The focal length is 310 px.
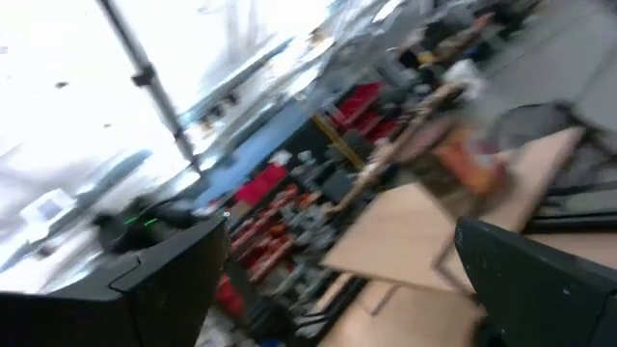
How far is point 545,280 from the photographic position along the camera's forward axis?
70 mm

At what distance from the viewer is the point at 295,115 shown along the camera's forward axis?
16.225 feet

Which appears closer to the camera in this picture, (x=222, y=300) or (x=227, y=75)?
(x=222, y=300)

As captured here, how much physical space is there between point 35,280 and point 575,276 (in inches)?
192.65

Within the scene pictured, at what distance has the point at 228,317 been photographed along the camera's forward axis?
2.563 metres

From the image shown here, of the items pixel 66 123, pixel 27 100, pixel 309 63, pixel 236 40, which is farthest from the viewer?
pixel 309 63

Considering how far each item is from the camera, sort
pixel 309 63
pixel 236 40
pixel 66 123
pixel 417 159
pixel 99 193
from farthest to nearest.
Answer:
pixel 309 63 → pixel 99 193 → pixel 236 40 → pixel 66 123 → pixel 417 159

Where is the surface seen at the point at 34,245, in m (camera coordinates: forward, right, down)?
(3.363, -3.018, 0.758)

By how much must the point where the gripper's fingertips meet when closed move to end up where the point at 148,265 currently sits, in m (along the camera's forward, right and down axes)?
(-0.041, -0.046, 0.001)

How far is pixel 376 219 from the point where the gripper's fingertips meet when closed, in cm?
45.7

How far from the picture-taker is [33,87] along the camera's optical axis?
2.031 metres

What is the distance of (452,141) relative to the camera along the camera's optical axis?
11.14 inches

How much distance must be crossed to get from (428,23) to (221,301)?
5216mm

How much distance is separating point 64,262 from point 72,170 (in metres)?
1.305

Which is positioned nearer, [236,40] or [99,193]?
[236,40]

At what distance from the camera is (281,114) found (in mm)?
4941

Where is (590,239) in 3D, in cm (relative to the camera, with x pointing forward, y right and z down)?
(36.4, 33.1, 7.5)

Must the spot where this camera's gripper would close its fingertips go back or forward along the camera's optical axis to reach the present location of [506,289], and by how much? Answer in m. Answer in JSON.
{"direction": "back", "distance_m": 0.028}

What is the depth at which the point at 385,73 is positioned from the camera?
16.486 feet

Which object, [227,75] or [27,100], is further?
[227,75]

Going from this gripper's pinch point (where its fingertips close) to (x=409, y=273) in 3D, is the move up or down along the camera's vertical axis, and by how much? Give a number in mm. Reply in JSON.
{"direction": "down", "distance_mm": 81}

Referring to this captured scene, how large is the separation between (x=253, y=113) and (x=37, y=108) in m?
2.650

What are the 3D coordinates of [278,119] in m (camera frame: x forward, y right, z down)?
(4.930, -0.508, -0.901)

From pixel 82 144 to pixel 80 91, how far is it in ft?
2.431

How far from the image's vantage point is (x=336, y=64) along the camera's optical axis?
16.407 ft

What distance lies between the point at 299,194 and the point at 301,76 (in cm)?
281.6

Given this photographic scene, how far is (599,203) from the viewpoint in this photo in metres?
0.379
